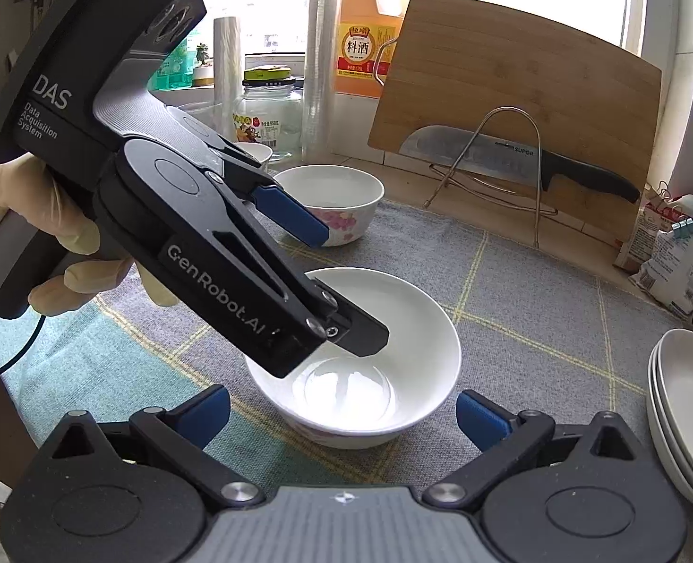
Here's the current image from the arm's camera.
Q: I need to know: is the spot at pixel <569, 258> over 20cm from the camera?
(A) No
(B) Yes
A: (B)
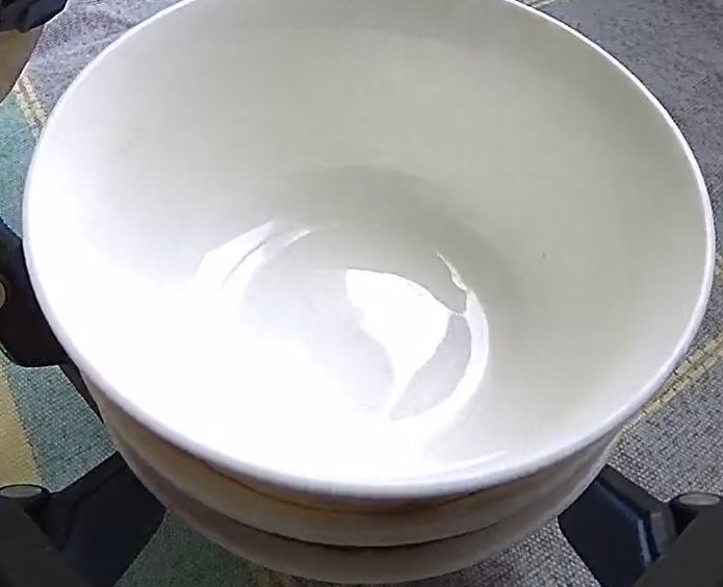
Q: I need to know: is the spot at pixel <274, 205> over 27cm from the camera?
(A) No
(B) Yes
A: (A)
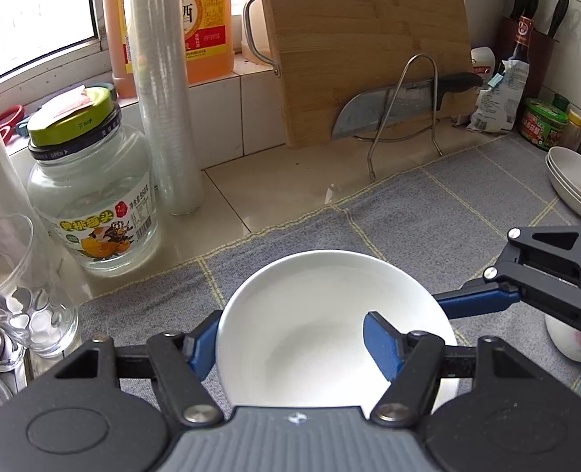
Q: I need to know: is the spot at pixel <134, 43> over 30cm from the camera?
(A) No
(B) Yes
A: (A)
